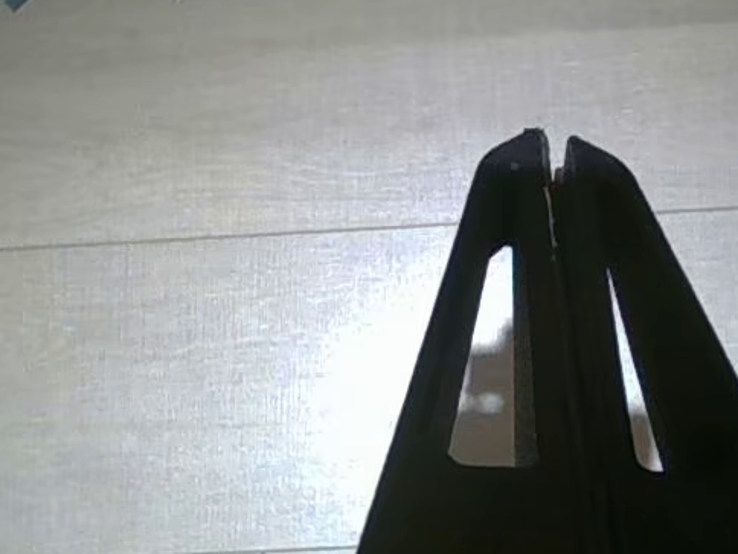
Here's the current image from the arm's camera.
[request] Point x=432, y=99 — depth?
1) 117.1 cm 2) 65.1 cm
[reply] 2
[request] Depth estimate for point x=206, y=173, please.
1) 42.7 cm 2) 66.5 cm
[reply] 2
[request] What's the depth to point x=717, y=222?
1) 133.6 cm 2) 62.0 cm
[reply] 2
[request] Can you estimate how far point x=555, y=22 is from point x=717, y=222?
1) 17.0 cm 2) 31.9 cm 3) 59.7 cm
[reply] 1
